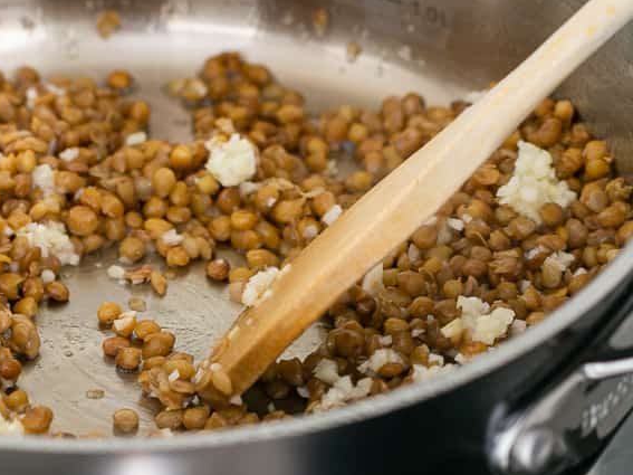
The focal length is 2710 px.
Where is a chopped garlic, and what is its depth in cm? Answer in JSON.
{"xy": [534, 183], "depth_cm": 74.0}
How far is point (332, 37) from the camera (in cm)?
79.9
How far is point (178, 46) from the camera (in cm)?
80.6
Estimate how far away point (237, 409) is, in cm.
68.0
